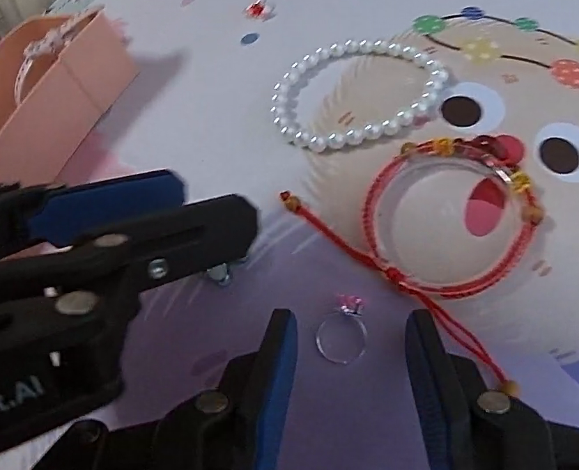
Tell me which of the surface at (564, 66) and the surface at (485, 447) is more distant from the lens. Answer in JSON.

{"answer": "surface at (564, 66)"}

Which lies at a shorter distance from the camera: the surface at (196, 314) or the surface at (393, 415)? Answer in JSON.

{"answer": "surface at (393, 415)"}

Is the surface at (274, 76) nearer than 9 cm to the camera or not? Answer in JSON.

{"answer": false}

